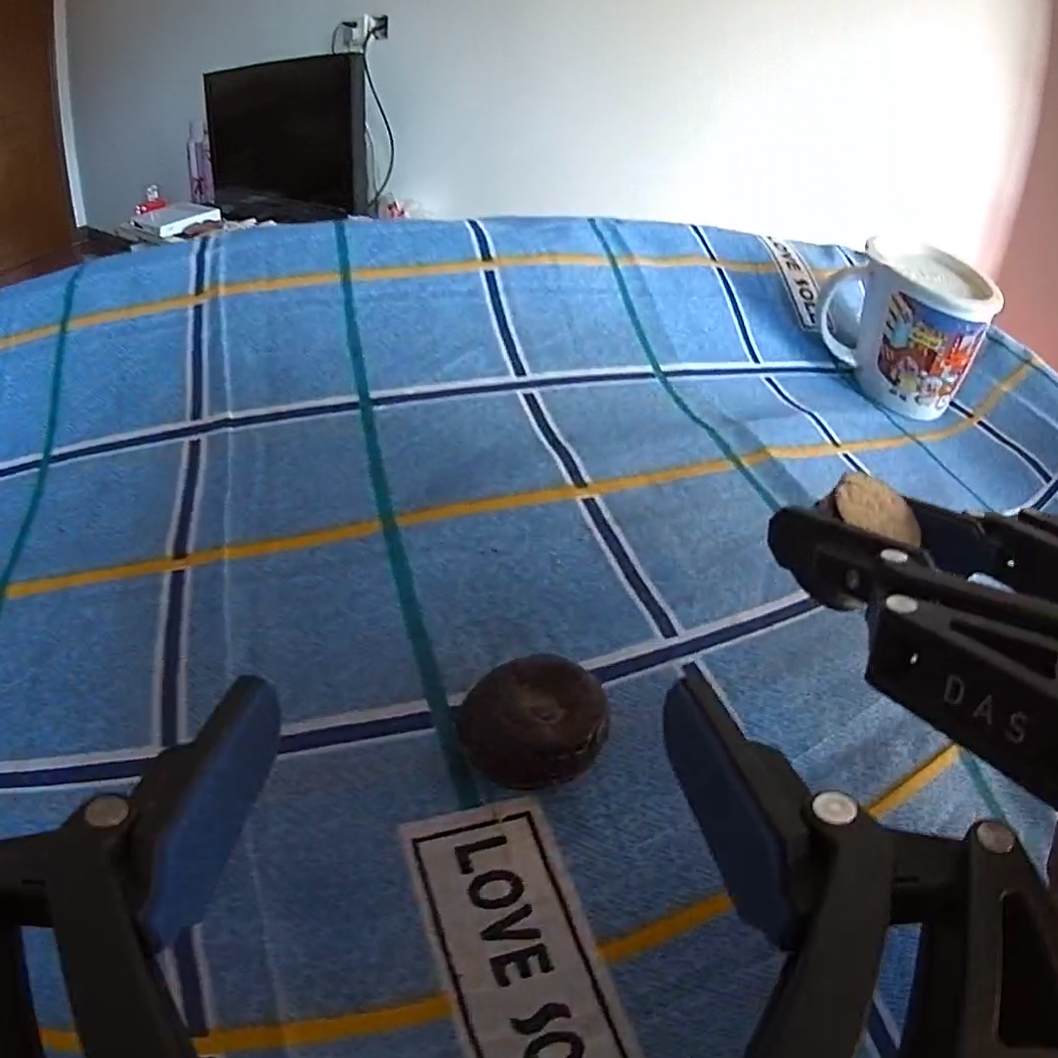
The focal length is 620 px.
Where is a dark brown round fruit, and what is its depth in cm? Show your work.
Location: (534, 723)
Edges: (461, 743), (607, 701)
Span in the image = sqrt((607 - 461)^2 + (743 - 701)^2) = 152 px
True span ≈ 3.8 cm
Depth = focal length * true span / span in the image = 620 * 3.8 / 152 = 15.5 cm
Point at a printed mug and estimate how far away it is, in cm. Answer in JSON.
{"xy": [925, 306], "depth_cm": 26.5}
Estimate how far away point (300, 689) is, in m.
0.170
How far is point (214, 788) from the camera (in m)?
0.081
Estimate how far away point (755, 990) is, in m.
0.106
